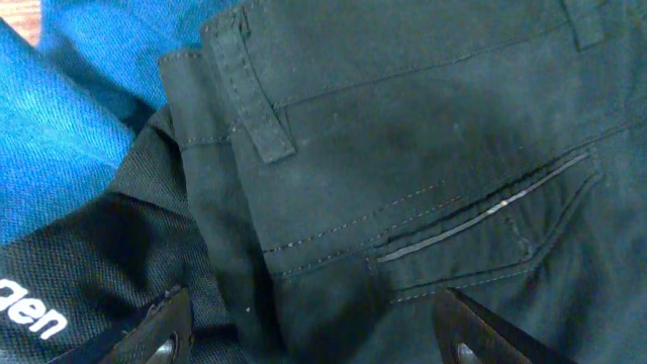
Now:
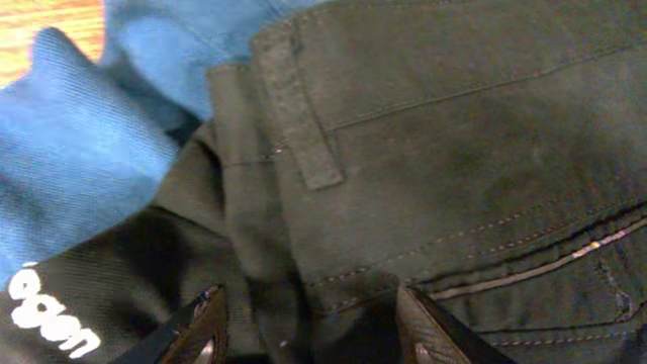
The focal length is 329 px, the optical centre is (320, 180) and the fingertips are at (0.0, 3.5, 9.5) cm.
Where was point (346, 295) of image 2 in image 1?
[304, 260]
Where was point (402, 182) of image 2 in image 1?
[348, 153]
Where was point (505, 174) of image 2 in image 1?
[433, 146]
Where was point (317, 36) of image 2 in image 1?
[264, 23]
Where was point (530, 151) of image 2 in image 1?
[451, 126]
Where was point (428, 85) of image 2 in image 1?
[365, 67]
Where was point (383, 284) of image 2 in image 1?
[339, 249]
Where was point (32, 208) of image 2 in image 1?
out of view
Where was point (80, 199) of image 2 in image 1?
[29, 190]
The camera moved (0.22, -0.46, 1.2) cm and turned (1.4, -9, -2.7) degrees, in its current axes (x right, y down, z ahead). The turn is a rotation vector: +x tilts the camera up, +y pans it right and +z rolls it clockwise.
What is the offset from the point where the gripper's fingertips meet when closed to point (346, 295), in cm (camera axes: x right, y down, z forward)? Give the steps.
Same point in image 1: (304, 260)
Lens distortion: small
With the camera's turn undone = (304, 260) rotated by (-1.4, 9, 2.7) degrees = (352, 269)
Disparity in y = 269 - 295 = -26 px
Pixels from centre = 269 - 180 = 89 px
Depth = (focal length * move down - pixels from centre * move ahead) / disparity = (329 * (-0.46) - 89 * 1.2) / (-26) = (-151.34 - 106.8) / (-26) = -258.14 / (-26) = 9.9 cm
Right of the camera = (x - centre x) * depth / focal length = (346 - 320) * 9.9 / 329 = 0.8 cm
Down from the camera = (y - centre y) * depth / focal length = (295 - 180) * 9.9 / 329 = 3.5 cm
Offset = (right, down, depth) - fingertips = (0.8, 3.5, 9.9) - (0.0, 3.5, 9.5) = (0.8, 0.0, 0.4) cm
Would the fingertips close on that exact spot? yes
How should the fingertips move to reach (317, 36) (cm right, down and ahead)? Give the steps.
Same point in image 1: (264, 23)
Lens distortion: small
With the camera's turn undone = (264, 23) rotated by (-1.4, 9, 2.7) degrees = (324, 33)
Disparity in x = 324 - 317 = 7 px, too small to triangulate
Depth by eye: about 10.8 cm
Right of the camera = (x - centre x) * depth / focal length = (317 - 320) * 10.8 / 329 = -0.1 cm
Down from the camera = (y - centre y) * depth / focal length = (36 - 180) * 10.8 / 329 = -4.7 cm
Offset = (right, down, depth) - fingertips = (-0.1, -4.7, 10.8) - (0.0, 3.5, 9.5) = (-0.1, -8.2, 1.3) cm
Would the fingertips close on that exact spot? no
